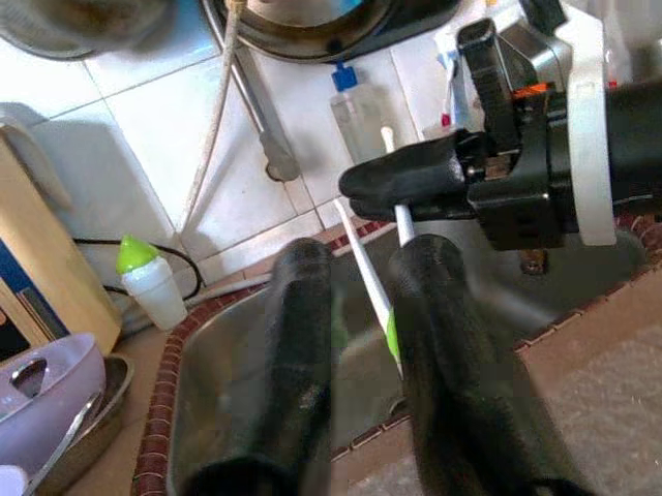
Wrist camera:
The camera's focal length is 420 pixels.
### I'm trying to figure out how much farther back the spot at x=645, y=299 is than the spot at x=505, y=163. Any idea, in cm? Leave out the unit.
7.7

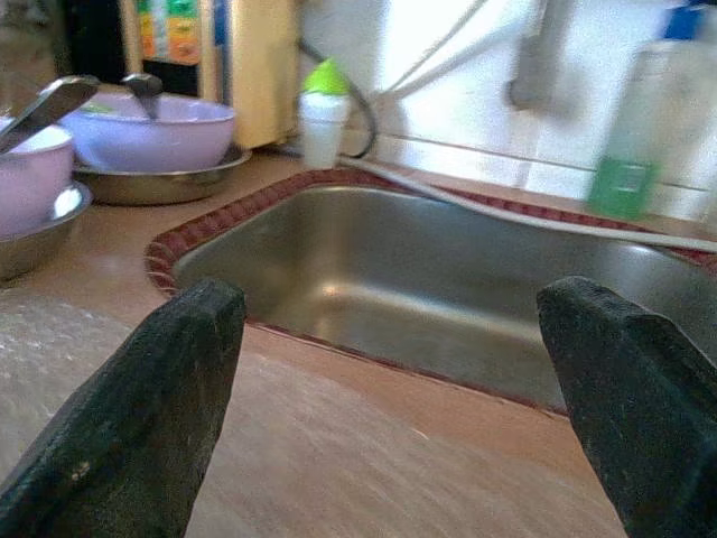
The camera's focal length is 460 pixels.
### I'm trying to figure out how much farther back the spot at x=483, y=240 is than the spot at x=668, y=400. Any idea, in cm? Leave out the unit.
43.1

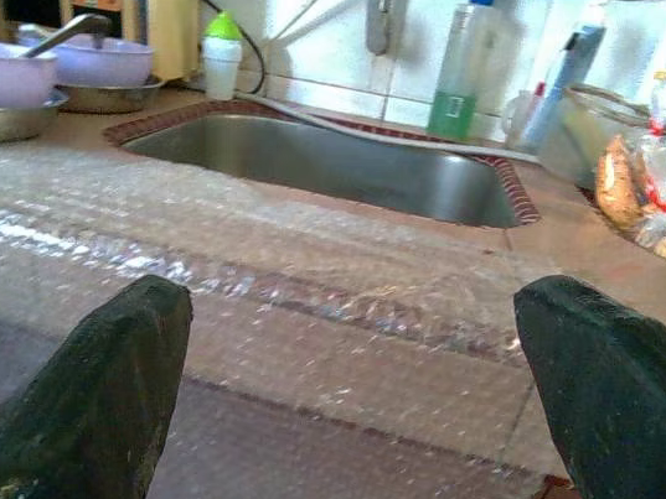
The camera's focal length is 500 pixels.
### I'm trying to figure out how much farther back the spot at x=295, y=493 is than the spot at x=406, y=287. Any idea, in cm? Leave out the unit.
7.1

